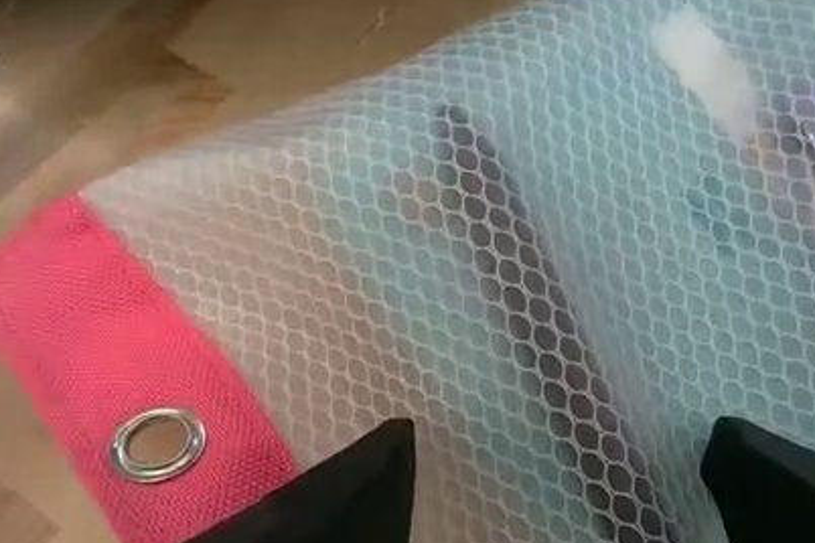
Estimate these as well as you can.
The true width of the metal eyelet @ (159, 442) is 17 mm.
